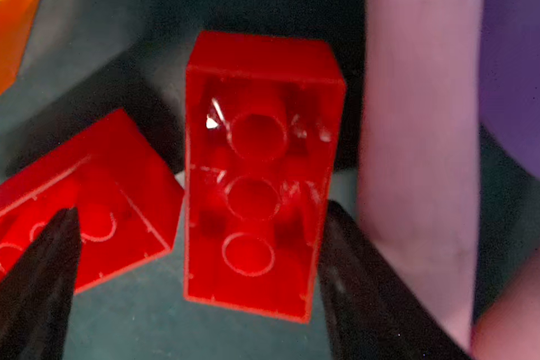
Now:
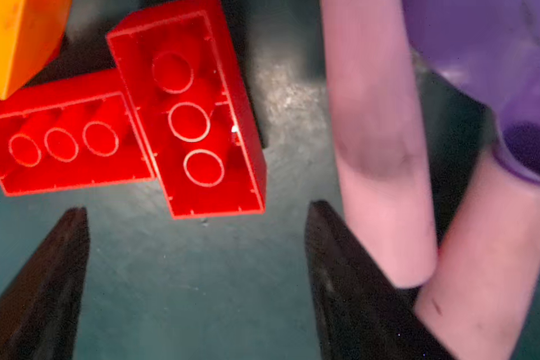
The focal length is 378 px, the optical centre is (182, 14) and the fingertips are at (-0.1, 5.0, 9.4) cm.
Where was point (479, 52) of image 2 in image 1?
out of view
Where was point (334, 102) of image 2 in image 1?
[371, 177]
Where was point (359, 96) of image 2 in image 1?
[410, 177]
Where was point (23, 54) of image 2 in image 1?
out of view
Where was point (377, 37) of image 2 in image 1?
[446, 109]
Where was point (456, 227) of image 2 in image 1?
[501, 326]
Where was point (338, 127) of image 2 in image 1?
[372, 208]
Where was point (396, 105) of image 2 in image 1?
[457, 193]
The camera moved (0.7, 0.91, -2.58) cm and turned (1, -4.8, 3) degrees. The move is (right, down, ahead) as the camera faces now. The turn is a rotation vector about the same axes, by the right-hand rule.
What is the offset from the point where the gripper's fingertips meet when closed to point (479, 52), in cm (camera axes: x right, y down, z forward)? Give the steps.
In image 1: out of view, so can't triangulate
Depth by eye ≈ 8.6 cm
Right of the camera = (x − centre x) × depth / focal length = (479 − 182) × 8.6 / 378 = 6.8 cm
Down from the camera = (y − centre y) × depth / focal length = (52 − 14) × 8.6 / 378 = 0.9 cm
Offset = (right, down, depth) − fingertips = (6.8, 0.9, 8.6) − (-0.1, 5.0, 9.4) = (6.9, -4.1, -0.8) cm
If I closed now, would that point be between the fingertips? no
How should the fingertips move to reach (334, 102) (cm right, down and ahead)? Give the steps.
In image 1: (371, 177)
Lens distortion: small
Without the rotation = (371, 177) rotated by (-1, 4.8, -3) degrees = (423, 181)
Shift in x = 423 − 334 = 89 px
Pixels from centre = 423 − 182 = 241 px
Depth = (focal length × move right − pixels from centre × move ahead) / shift = (378 × 0.7 − 241 × (-2.58)) / 89 = (264.6 − (-621.78)) / 89 = 886.38 / 89 = 10.0 cm
Right of the camera = (x − centre x) × depth / focal length = (334 − 182) × 10.0 / 378 = 4.0 cm
Down from the camera = (y − centre y) × depth / focal length = (102 − 14) × 10.0 / 378 = 2.3 cm
Offset = (right, down, depth) − fingertips = (4.0, 2.3, 10.0) − (-0.1, 5.0, 9.4) = (4.1, -2.7, 0.6) cm
If I closed now, would that point be between the fingertips? no
